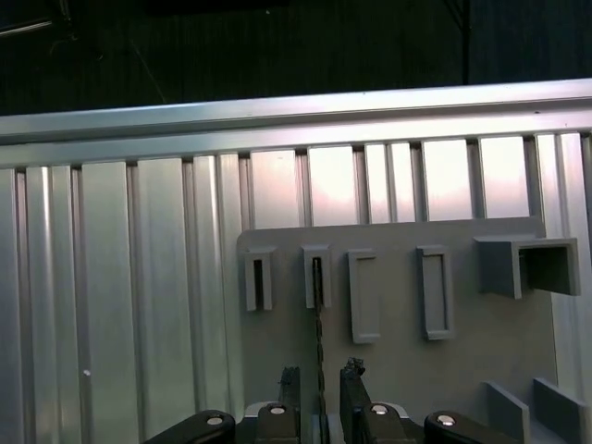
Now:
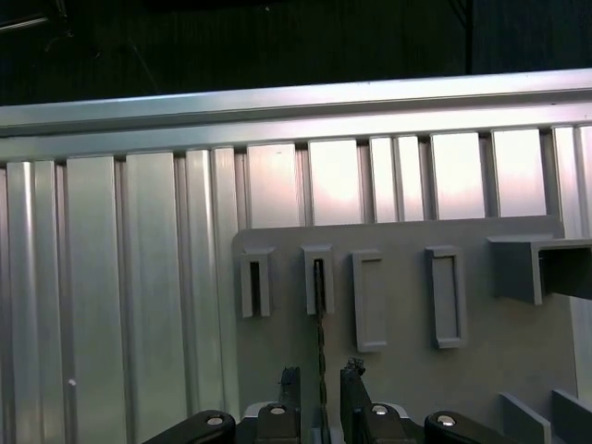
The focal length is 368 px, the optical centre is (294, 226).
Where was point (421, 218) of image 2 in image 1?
[412, 219]
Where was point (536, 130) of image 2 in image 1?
[519, 138]
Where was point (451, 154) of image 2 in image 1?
[441, 160]
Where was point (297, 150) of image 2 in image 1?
[297, 155]
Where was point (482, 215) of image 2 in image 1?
[469, 217]
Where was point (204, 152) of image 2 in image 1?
[211, 157]
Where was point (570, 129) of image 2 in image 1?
[551, 137]
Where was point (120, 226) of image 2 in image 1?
[132, 227]
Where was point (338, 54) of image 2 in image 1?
[336, 56]
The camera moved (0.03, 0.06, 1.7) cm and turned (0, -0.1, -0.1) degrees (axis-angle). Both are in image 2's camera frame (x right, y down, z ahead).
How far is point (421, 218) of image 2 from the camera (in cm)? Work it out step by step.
Same point in image 1: (412, 219)
Lens distortion: small
With the camera's turn undone = (412, 219) rotated by (0, 0.1, 0.1) degrees = (413, 219)
Disparity in x = 413 - 421 = -8 px, too small to triangulate
Depth by eye ≈ 23.3 cm
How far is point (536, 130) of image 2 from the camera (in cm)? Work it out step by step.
Same point in image 1: (519, 138)
Lens distortion: small
With the camera's turn undone = (519, 138) rotated by (0, 0.1, 0.1) degrees = (520, 138)
Disparity in x = 520 - 536 = -16 px
Pixels from centre = 520 - 294 = 226 px
Depth = (focal length * move right - pixels from centre * move ahead) / disparity = (368 * 0.03 - 226 * 1.7) / (-16) = (11.04 - 384.2) / (-16) = -373.16 / (-16) = 23.3 cm
